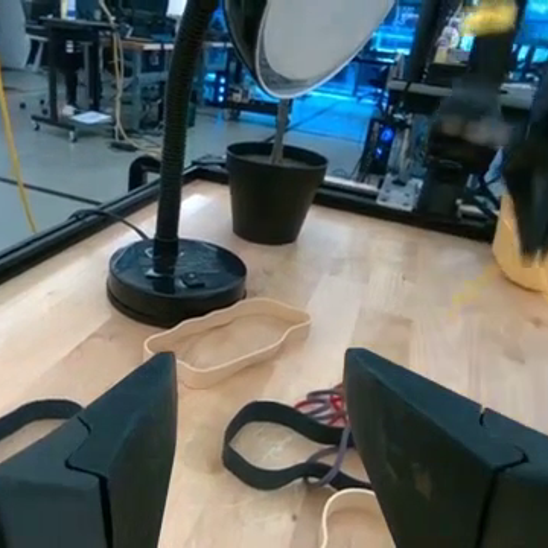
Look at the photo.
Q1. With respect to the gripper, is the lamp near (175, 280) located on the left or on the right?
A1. Left

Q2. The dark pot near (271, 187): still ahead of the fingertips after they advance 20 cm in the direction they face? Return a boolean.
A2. True

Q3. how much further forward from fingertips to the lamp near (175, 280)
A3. 30 cm

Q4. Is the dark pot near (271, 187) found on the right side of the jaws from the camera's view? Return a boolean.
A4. True

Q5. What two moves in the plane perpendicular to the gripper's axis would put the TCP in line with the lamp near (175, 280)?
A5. Left by 4 cm, down by 9 cm

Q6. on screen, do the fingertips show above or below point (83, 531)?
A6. Above

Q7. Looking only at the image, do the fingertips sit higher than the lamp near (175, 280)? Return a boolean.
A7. False

